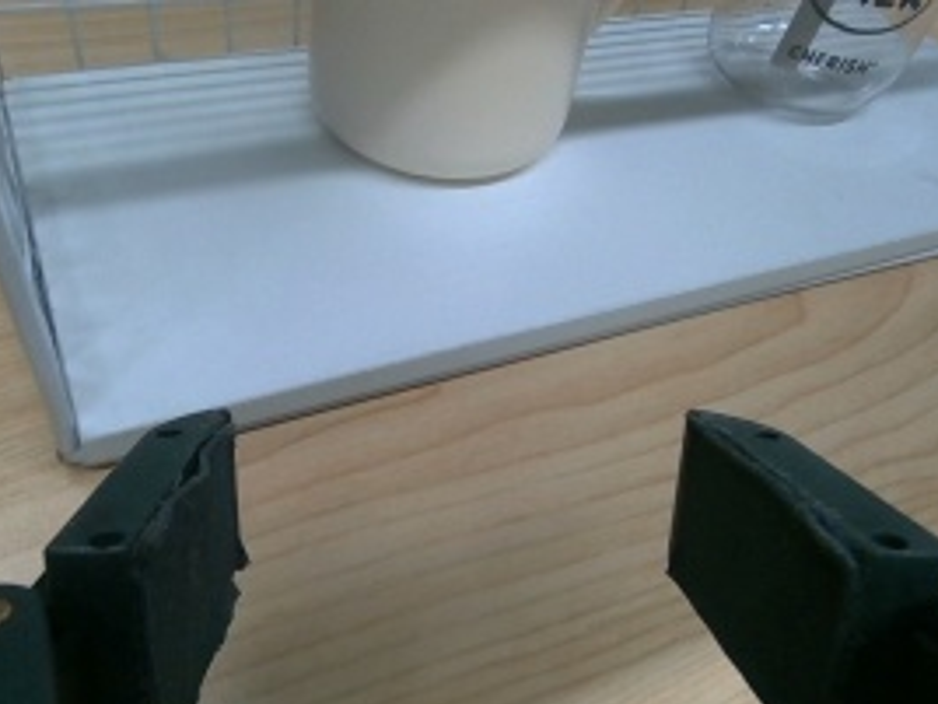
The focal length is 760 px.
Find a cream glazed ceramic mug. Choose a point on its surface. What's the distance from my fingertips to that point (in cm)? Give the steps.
Where the fingertips would meet: pixel (446, 471), depth ≈ 11.4 cm
Cream glazed ceramic mug: pixel (439, 75), depth ≈ 20.5 cm
Ahead = object depth − fingertip depth = 20.5 − 11.4 = 9.1 cm
Right of the fingertips ≈ 0.6 cm
Down from the fingertips ≈ -10.1 cm
Total distance = √(ahead² + right² + down²) = √(9.1² + 0.6² + (-10.1)²) = 13.6 cm
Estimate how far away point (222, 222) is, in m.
0.21
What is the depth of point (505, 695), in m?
0.16
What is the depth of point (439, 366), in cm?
19.7
